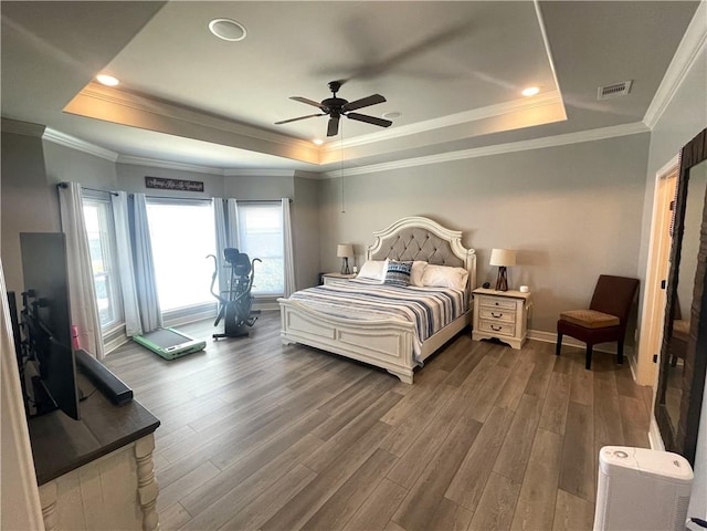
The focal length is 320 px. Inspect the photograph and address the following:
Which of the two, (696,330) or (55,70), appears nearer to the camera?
(696,330)

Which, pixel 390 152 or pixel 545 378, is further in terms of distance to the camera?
pixel 390 152

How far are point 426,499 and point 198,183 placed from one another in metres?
5.28

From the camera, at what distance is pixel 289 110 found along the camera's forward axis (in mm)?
3520

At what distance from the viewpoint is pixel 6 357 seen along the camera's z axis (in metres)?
0.70

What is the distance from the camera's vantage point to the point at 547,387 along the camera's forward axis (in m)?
2.99

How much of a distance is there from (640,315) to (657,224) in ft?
3.18

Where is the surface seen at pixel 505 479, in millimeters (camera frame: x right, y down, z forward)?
(940, 1323, 1963)

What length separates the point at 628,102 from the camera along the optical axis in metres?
2.75

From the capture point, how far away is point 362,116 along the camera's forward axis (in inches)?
113

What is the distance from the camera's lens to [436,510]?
5.78ft

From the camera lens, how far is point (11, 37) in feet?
5.60

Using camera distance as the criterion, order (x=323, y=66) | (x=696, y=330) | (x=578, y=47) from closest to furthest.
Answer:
1. (x=696, y=330)
2. (x=578, y=47)
3. (x=323, y=66)

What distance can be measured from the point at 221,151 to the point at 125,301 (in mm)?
2468

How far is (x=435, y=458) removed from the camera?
84.4 inches

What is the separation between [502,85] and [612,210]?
1.97 meters

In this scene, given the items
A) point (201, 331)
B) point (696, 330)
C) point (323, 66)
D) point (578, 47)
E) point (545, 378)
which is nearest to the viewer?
point (696, 330)

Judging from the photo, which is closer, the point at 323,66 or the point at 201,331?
the point at 323,66

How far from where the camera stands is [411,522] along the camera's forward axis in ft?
5.55

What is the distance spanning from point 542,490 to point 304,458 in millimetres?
1483

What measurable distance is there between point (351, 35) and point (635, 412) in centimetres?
363

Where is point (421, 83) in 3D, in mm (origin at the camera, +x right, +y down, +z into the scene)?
(631, -1688, 2945)

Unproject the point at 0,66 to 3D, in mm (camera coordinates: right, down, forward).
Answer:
(-2215, -1244, 1990)
